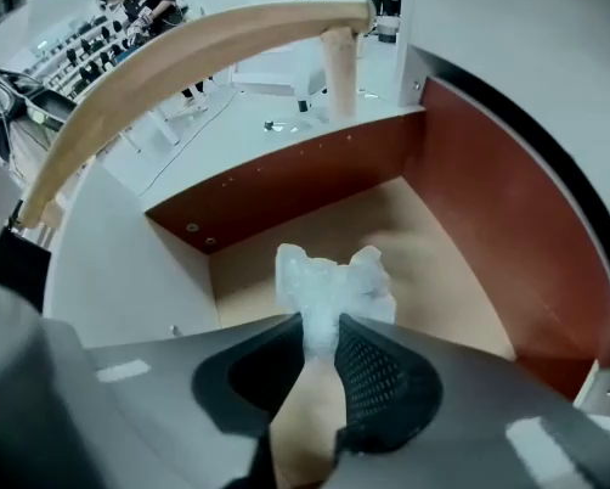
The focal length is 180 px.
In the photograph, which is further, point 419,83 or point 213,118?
point 213,118

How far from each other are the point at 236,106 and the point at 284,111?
0.51 metres

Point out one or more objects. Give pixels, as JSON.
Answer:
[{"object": "open drawer", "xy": [441, 220]}]

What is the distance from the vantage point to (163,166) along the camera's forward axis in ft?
3.59

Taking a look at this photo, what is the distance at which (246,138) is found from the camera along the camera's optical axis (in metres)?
1.02

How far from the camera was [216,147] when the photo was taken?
1.04 m

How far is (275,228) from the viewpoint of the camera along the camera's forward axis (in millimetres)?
181

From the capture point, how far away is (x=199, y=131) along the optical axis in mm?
1167

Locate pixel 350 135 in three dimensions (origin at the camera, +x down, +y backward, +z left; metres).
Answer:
(-0.080, -0.118, -0.033)

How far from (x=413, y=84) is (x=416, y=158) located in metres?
0.07

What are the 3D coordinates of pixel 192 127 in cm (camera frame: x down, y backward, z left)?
(-93.6, -121.9, 95.0)

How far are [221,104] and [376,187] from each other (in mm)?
1812

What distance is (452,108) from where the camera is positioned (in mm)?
89

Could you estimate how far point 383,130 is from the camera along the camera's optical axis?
12.0cm

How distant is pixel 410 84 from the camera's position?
9.6 cm

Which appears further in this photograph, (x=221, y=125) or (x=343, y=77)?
(x=221, y=125)

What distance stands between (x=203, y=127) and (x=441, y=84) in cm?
163.4
